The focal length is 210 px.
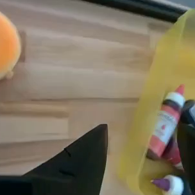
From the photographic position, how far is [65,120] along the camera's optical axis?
0.253 m

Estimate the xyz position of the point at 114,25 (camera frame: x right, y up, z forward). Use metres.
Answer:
(0.025, 0.106, 0.303)

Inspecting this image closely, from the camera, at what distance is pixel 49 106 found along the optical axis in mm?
250

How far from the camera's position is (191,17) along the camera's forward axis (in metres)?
0.279

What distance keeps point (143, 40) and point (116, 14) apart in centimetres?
5.7

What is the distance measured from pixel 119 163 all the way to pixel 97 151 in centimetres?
20.0

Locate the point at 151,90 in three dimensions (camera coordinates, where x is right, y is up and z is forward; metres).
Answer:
(0.073, 0.009, 0.271)

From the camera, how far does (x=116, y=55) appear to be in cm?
29.5

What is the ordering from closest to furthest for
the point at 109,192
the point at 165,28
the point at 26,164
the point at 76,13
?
the point at 26,164 → the point at 109,192 → the point at 76,13 → the point at 165,28

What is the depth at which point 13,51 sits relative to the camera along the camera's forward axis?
223 millimetres

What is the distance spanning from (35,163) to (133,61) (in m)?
0.184

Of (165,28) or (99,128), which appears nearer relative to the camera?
(99,128)

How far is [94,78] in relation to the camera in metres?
0.277

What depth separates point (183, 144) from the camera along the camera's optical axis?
94 mm

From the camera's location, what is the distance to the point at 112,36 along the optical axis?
11.72 inches

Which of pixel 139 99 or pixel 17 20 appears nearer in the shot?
pixel 17 20

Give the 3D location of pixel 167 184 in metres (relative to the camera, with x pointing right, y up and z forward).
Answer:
(0.090, -0.112, 0.257)

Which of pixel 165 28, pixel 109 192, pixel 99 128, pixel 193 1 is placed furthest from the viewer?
pixel 193 1

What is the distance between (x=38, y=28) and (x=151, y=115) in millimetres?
172

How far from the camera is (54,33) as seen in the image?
0.267 metres

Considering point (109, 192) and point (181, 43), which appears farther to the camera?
point (181, 43)

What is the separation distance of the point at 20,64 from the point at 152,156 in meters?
0.193

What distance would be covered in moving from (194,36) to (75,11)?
18.8 cm
